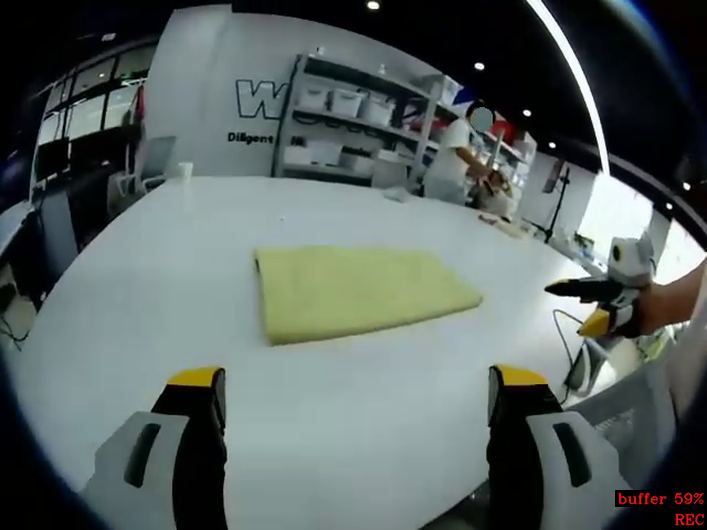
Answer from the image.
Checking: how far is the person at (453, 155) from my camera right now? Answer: Roughly 1.48 meters.
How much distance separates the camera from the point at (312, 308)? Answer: It's roughly 0.29 meters from the lens.
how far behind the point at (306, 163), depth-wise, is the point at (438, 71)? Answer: It's 0.44 meters deeper.
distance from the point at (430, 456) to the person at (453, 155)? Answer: My estimate is 1.77 meters.
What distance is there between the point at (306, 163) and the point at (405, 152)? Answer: Estimated: 1.62 meters.
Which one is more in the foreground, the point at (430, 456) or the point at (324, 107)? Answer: The point at (430, 456).
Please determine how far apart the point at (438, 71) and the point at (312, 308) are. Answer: They're about 3.90 meters apart.
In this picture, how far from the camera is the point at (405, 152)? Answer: It's roughly 2.98 meters from the lens.
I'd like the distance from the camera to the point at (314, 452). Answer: It's 0.14 meters away.
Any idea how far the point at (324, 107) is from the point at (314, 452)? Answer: Estimated: 2.40 meters.
